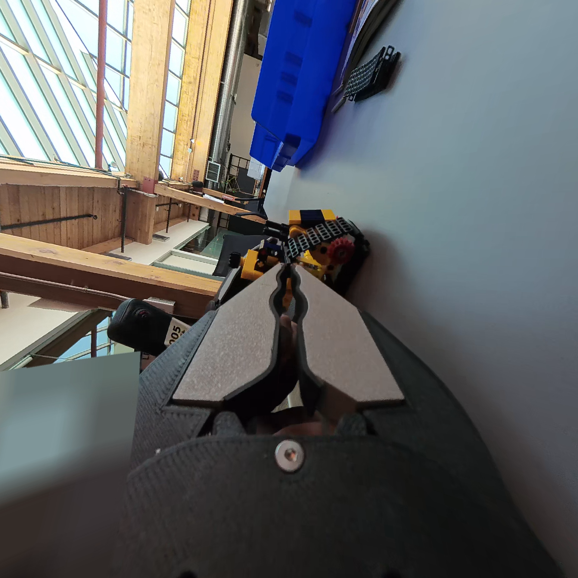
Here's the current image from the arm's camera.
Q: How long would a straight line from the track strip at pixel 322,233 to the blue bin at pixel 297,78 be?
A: 320 mm
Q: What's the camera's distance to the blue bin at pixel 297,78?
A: 339 mm
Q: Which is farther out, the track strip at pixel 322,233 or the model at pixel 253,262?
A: the model
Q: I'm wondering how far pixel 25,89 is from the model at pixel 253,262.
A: 6723 mm
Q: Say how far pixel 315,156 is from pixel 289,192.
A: 191 mm
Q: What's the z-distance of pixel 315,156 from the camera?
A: 358 mm
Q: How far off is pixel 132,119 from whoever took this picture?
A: 4627 mm
